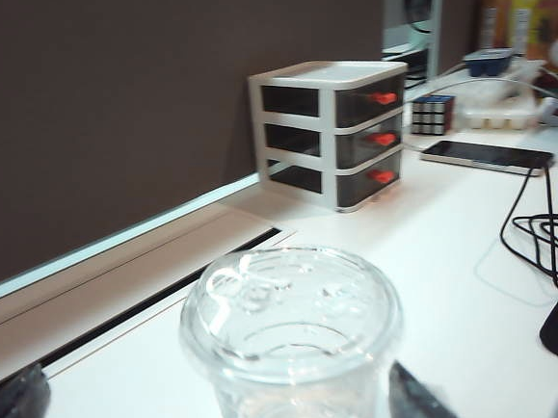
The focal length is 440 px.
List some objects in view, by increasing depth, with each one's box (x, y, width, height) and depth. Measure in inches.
1. white drawer organizer: [249, 62, 158, 150], 19.8 in
2. black smartphone: [420, 141, 133, 34], 23.4 in
3. white egg carton: [459, 91, 79, 39], 29.0 in
4. rubik's cube: [411, 94, 44, 41], 29.7 in
5. blue plastic container: [464, 48, 49, 29], 30.5 in

